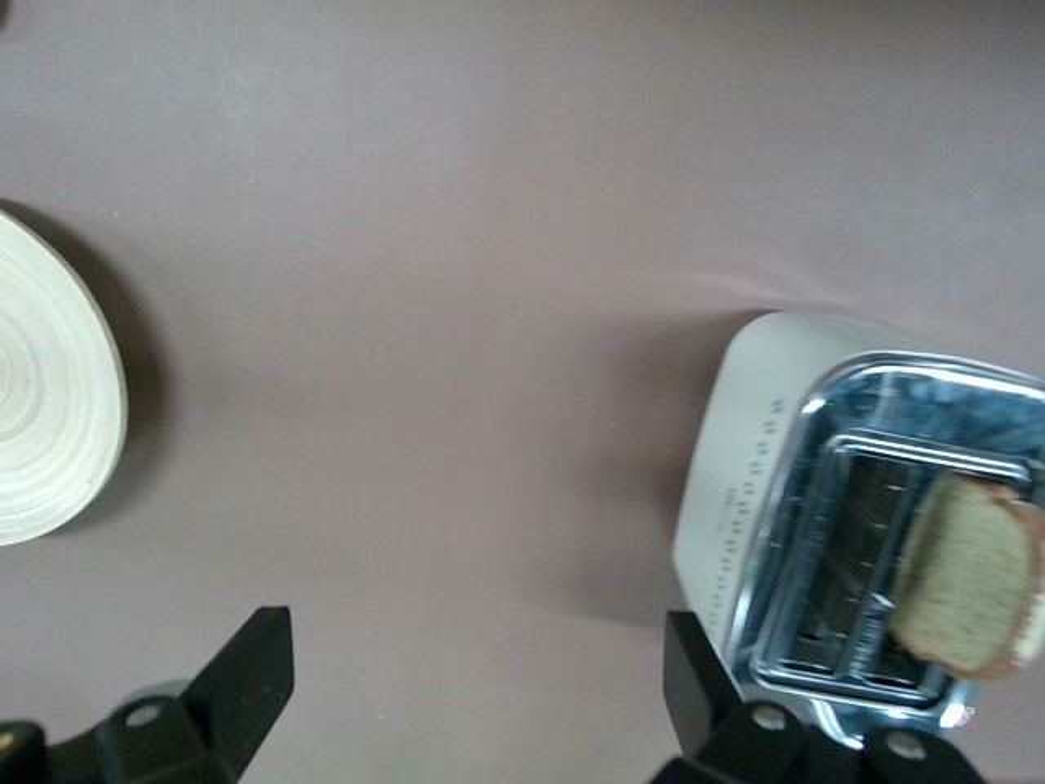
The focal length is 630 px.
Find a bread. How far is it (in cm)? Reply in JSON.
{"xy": [970, 577], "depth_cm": 33.4}
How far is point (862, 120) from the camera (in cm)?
46.2
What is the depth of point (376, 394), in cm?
52.8
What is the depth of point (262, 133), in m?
0.476
